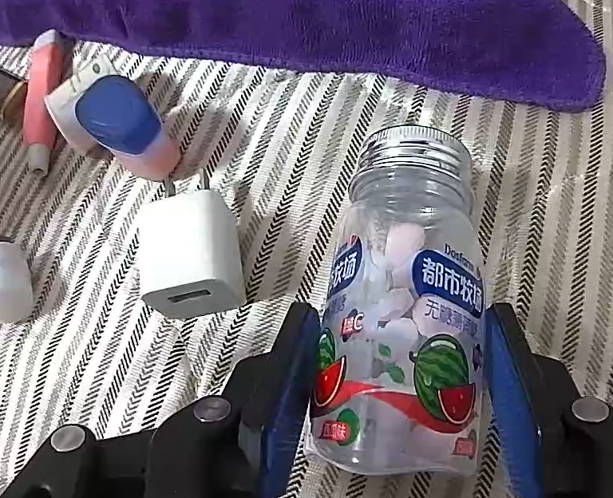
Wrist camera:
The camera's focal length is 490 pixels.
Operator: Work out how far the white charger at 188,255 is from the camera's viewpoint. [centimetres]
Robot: Approximately 13.1 cm.
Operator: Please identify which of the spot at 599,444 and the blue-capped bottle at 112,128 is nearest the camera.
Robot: The spot at 599,444, I think.
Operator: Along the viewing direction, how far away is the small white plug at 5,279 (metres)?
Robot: Maybe 0.152 m.
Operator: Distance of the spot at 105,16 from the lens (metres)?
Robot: I'd say 0.188 m.
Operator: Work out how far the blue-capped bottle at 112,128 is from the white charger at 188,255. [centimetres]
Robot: It comes to 5.2 cm.
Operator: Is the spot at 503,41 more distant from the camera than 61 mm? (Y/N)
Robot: Y
